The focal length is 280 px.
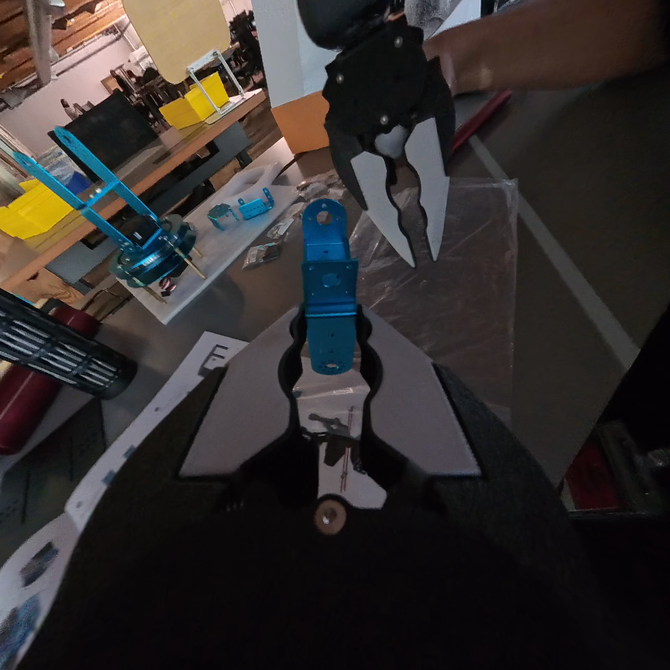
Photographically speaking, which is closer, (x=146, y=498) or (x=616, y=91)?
(x=146, y=498)

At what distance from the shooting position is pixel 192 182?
3.832ft

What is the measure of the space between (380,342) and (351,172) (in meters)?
0.188

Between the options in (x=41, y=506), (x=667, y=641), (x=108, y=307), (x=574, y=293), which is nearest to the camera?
(x=667, y=641)

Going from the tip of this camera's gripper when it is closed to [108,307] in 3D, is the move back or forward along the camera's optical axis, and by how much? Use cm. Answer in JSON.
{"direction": "forward", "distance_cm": 35.6}

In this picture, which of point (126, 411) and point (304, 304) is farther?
point (126, 411)

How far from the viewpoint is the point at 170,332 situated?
381mm

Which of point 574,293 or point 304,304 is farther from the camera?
point 574,293

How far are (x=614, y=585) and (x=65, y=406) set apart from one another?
544 mm

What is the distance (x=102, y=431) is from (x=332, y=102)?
1.313 ft

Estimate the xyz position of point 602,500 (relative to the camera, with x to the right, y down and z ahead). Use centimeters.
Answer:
(13.8, 8.5, 14.5)

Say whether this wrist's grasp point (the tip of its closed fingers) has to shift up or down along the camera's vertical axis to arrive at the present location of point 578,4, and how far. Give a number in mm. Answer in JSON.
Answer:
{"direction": "up", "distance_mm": 281}

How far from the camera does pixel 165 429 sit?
7.2 centimetres

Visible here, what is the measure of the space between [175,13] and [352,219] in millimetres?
1224

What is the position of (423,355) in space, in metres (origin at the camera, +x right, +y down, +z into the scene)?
(0.031, 0.007, 0.099)

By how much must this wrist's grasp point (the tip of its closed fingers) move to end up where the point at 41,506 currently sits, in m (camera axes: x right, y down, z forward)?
(-0.296, 0.188, 0.131)

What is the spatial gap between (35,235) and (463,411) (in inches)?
71.20

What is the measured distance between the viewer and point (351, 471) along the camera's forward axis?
0.193 metres

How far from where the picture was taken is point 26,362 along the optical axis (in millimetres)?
283

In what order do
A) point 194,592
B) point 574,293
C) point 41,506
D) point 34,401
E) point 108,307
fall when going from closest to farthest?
point 194,592 → point 574,293 → point 41,506 → point 34,401 → point 108,307

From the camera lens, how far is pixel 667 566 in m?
0.121

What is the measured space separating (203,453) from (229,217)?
536 millimetres

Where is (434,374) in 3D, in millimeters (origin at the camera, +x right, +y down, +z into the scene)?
(32, 13, 90)

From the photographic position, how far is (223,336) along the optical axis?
33.2cm

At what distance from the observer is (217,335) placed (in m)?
0.339

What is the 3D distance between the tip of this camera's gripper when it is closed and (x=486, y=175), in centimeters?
29.0

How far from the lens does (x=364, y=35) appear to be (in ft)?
0.631
